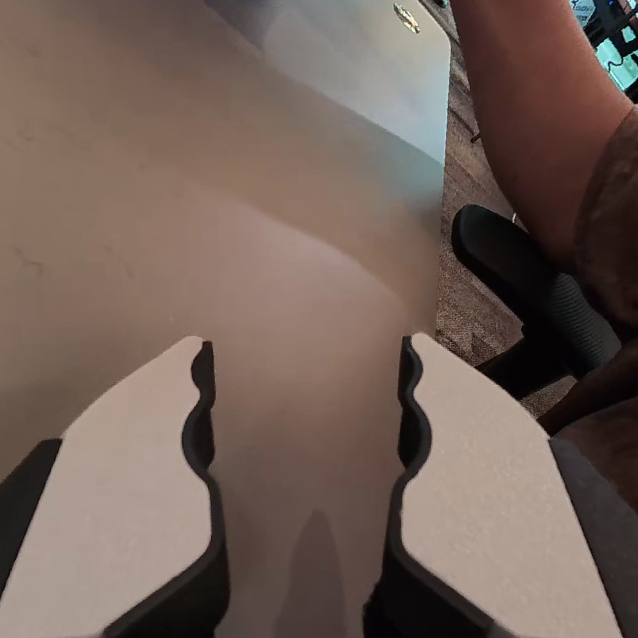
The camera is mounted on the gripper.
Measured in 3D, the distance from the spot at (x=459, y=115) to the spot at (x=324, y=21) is 102.9 inches.
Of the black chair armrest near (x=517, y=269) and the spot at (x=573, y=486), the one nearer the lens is the spot at (x=573, y=486).
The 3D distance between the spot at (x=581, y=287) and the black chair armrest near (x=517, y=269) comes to 2.8 inches.
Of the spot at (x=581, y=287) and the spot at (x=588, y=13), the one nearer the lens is the spot at (x=581, y=287).
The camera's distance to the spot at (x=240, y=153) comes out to 10.5 inches.
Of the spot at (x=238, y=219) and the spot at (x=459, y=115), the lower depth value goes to the spot at (x=238, y=219).
